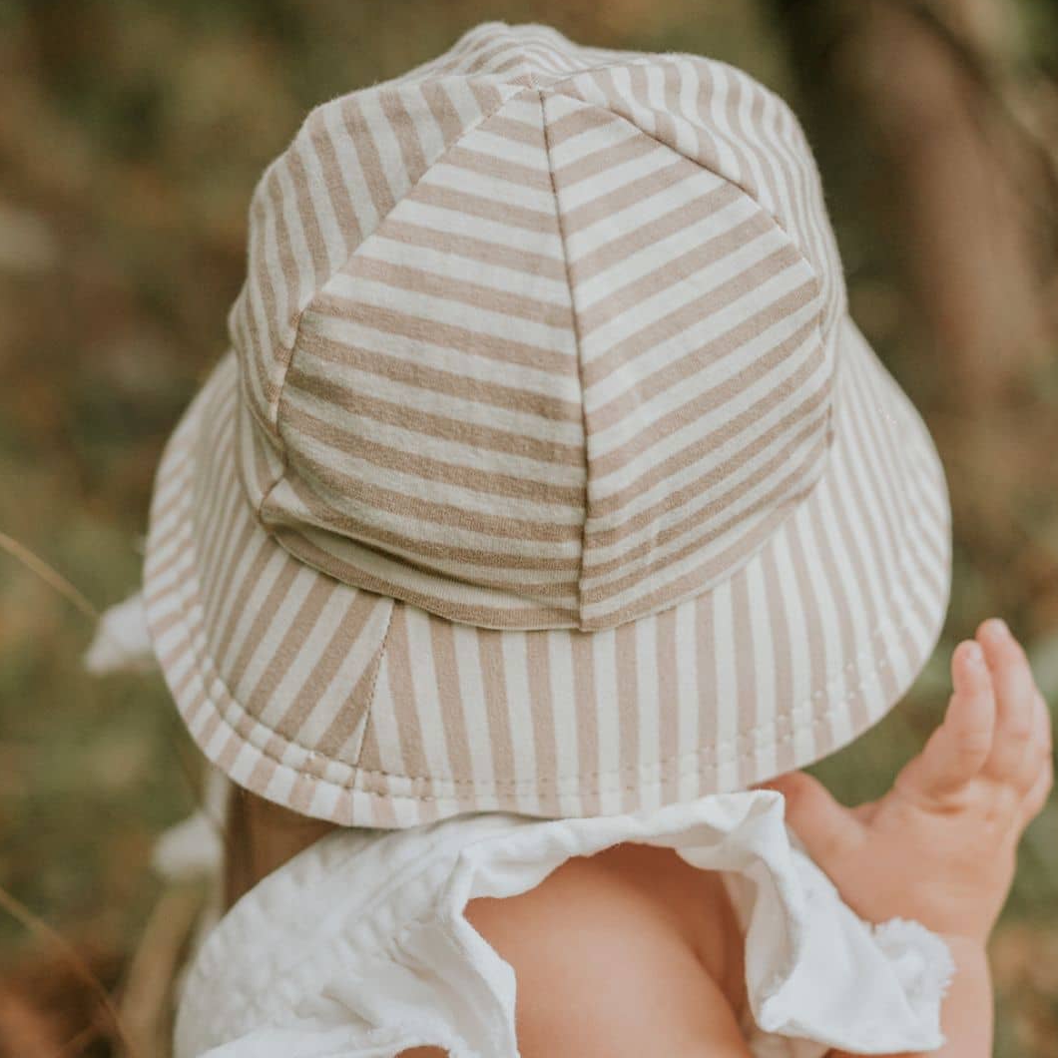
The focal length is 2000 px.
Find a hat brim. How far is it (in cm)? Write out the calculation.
Position in the image: (545, 689)
Endpoints: (168, 677), (940, 611)
Size in the image = √((940 − 168)² + (677 − 611)²) = 775 px
Actual size ≈ 20.6 cm
Depth = focal length × actual size ÷ size in the image = 2000 × 20.6 ÷ 775 = 53.2 cm
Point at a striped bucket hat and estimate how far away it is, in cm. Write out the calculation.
Position in the image: (539, 453)
Endpoints: (365, 824), (725, 64)
Size in the image = √((725 − 365)² + (824 − 64)²) = 841 px
Actual size ≈ 21.8 cm
Depth = focal length × actual size ÷ size in the image = 2000 × 21.8 ÷ 841 = 51.8 cm
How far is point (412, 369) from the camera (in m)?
0.496
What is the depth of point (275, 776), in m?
0.532
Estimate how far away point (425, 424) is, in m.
0.498
